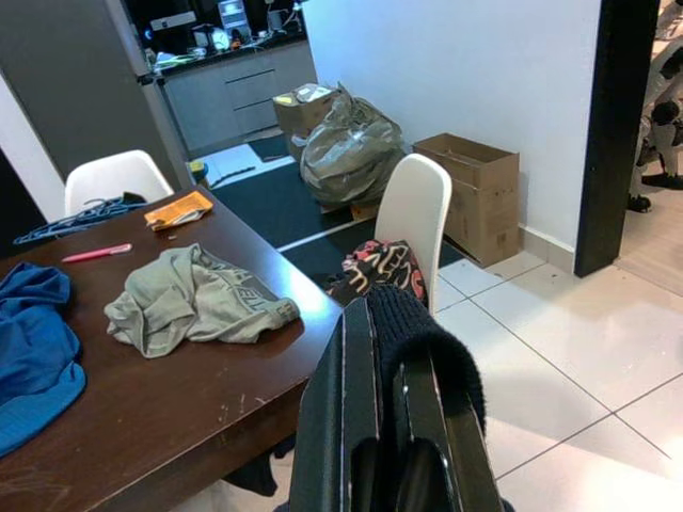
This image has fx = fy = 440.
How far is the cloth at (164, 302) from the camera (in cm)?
55.0
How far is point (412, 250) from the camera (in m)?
0.811
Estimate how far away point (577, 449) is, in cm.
103.0
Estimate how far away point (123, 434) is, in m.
0.415
